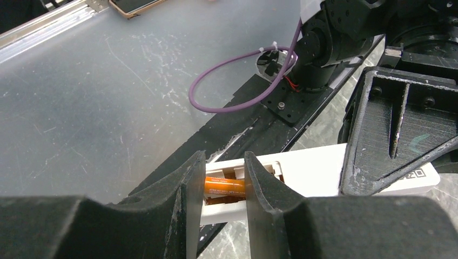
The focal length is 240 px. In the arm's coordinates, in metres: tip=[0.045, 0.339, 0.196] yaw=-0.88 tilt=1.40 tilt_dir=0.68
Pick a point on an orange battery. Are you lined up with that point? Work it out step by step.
Orange battery: at (220, 186)
Where the gripper would land if lowered vertically: (224, 161)
Error right in the picture ≈ -0.002 m
Error up in the picture ≈ -0.019 m
Picture right, in the arm's axes = (cos(yaw), sin(yaw)) = (cos(-0.88), sin(-0.88)) = (0.637, -0.771)
Picture up, in the arm's axes = (-sin(yaw), cos(yaw)) = (0.771, 0.637)
Move = error right × picture right + error up × picture up = -0.002 × (0.637, -0.771) + (-0.019) × (0.771, 0.637) = (-0.016, -0.011) m
Goal = tip + move = (0.045, 0.339) + (-0.016, -0.011) = (0.029, 0.328) m
Distance to move = √((-0.016)² + (-0.011)²) = 0.019 m
Lined up (within 0.02 m)? 0.019 < 0.02, so yes
